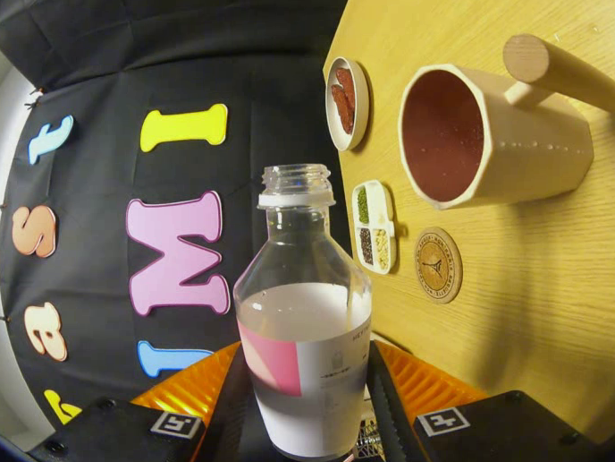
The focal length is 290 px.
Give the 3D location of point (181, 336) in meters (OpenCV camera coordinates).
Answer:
(-0.344, 0.328, 0.698)

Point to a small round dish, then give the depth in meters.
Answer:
(347, 104), 0.567 meters

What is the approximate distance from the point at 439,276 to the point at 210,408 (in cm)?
30.6

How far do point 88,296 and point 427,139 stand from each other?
38.81 inches

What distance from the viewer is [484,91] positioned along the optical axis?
0.093 meters

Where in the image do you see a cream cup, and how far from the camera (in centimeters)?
(493, 138), 9.6 centimeters

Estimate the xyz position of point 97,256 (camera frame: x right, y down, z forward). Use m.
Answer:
(-0.653, 0.094, 0.742)

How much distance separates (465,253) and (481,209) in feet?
0.194

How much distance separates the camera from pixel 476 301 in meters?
0.259

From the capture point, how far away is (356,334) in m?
0.107

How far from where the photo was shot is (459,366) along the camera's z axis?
0.899 ft

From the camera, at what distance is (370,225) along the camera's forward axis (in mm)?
499

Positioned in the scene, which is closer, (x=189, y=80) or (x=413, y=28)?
(x=413, y=28)

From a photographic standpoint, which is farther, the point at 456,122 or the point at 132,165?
the point at 132,165

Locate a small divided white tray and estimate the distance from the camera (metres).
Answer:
(374, 226), 0.484 metres

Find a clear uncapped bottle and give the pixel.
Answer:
(302,312)

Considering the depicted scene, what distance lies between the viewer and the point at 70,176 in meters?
0.807

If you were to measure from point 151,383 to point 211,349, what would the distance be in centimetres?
25.2

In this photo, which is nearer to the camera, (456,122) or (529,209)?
(456,122)

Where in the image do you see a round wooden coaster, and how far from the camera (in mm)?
(438, 265), 322 mm

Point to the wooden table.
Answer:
(581, 295)

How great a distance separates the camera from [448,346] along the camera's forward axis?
0.991ft

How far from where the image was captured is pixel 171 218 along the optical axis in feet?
2.552
